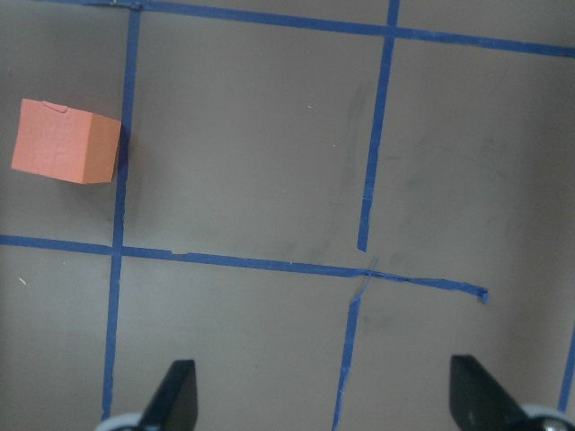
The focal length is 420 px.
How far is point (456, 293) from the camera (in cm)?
42.9
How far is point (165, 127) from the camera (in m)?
0.41
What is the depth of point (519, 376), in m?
0.44
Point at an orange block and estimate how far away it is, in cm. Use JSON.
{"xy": [66, 144], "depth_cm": 34.9}
